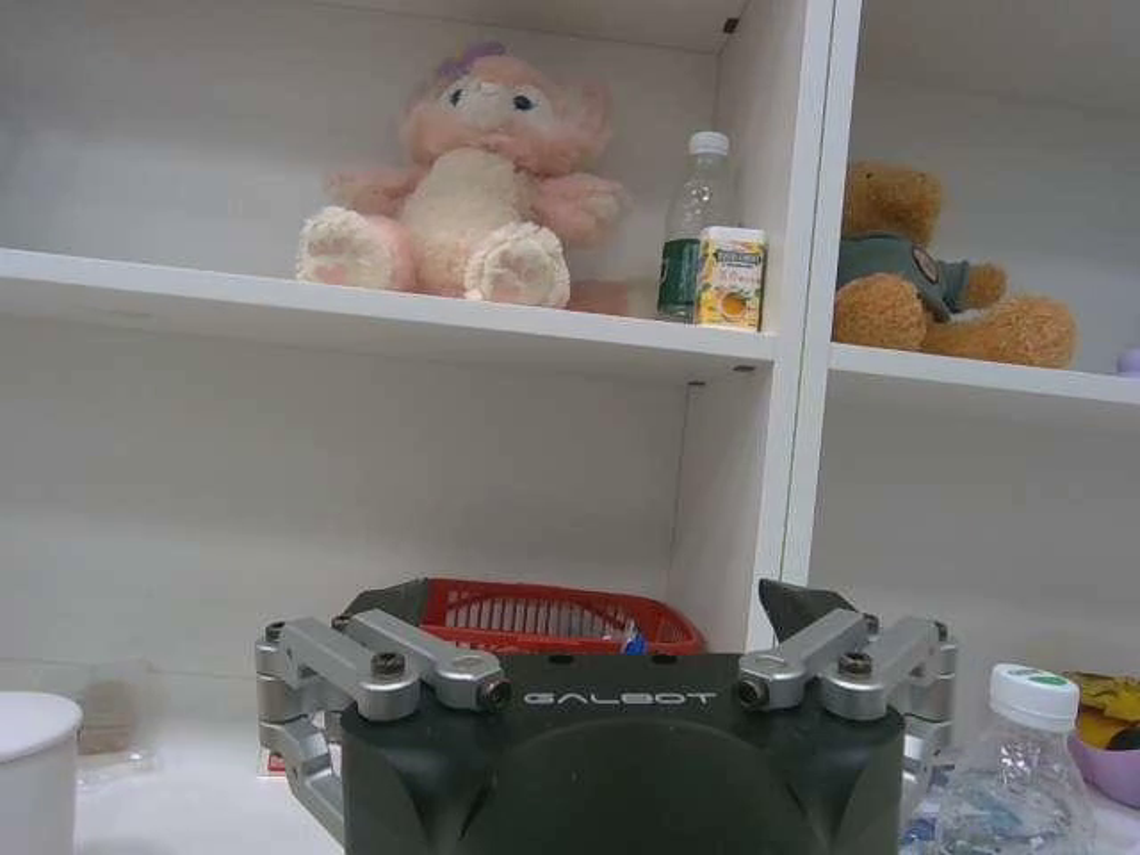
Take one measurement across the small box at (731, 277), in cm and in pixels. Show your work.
Real size ≈ 4.6 cm
Opposite edges: (699, 275), (763, 280)
Apparent size = sqrt((763 - 699)^2 + (280 - 275)^2) = 64 px
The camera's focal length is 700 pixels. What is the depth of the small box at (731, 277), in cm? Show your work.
Depth = focal length * real size / apparent size = 700 * 4.6 / 64 = 50.3 cm
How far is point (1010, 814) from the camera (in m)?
0.288
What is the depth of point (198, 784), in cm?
47.6
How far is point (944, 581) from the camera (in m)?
0.723
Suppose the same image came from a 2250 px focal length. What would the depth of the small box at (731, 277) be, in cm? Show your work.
Depth = focal length * real size / apparent size = 2250 * 4.6 / 64 = 161.7 cm
